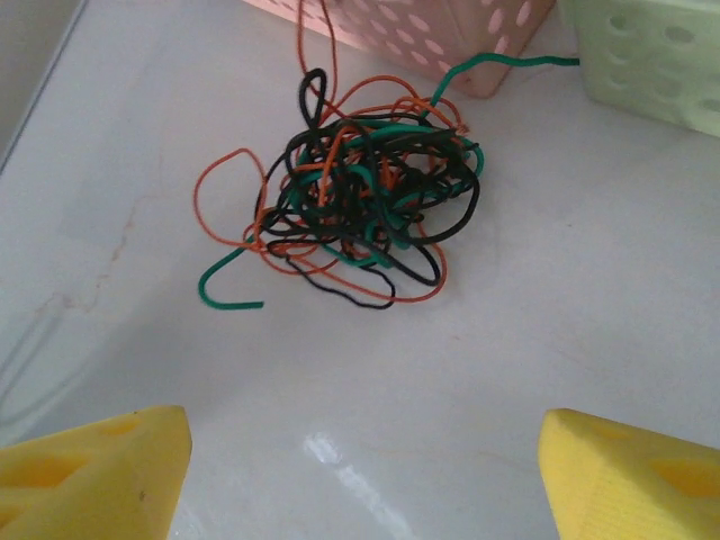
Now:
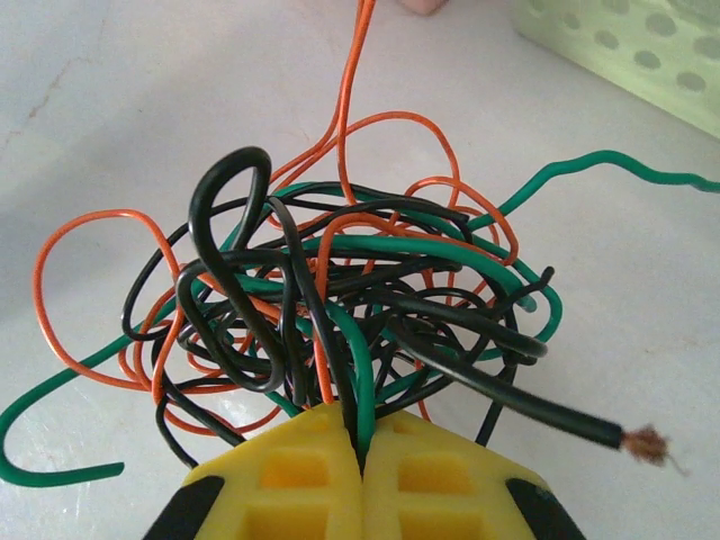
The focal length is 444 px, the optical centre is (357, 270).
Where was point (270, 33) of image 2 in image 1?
hidden
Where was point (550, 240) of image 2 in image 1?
[689, 316]
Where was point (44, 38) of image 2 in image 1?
[110, 182]
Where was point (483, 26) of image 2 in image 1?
[549, 97]
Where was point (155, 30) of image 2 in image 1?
[212, 157]
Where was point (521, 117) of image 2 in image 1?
[619, 187]
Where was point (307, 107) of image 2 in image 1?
hidden
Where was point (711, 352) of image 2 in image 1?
out of view
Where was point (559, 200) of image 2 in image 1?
[688, 271]
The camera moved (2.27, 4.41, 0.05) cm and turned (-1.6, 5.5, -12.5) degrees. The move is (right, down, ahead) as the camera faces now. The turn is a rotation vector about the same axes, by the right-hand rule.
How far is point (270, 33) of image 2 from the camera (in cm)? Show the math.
Same point in image 1: hidden, so can't triangulate
Estimated depth ≈ 22.7 cm
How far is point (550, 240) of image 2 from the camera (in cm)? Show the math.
Same point in image 1: (689, 316)
Lens distortion: small
Without the rotation = (689, 316) rotated by (1.6, -5.5, 12.5) degrees = (611, 363)
Shift in y = 363 − 240 = 123 px
Pixels from centre = 363 − 270 = 93 px
Depth = (focal length × move down − pixels from centre × move ahead) / shift = (444 × 4.41 − 93 × 0.05) / 123 = (1958.04 − 4.65) / 123 = 1953.39 / 123 = 15.9 cm
